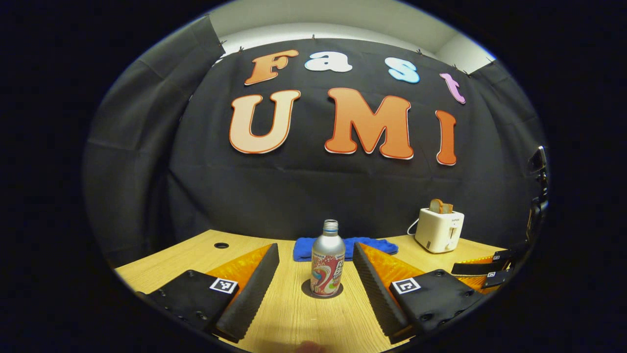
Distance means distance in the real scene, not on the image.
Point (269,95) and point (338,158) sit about 416 mm from each other.
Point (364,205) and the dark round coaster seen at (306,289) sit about 380 mm from each other.
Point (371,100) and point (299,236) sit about 658 mm from each other.
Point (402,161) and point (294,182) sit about 420 mm from each other.
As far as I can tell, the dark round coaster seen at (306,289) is 256 mm from the camera.
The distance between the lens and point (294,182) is 522 mm.
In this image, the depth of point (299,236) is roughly 540 mm.
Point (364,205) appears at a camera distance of 537 mm.
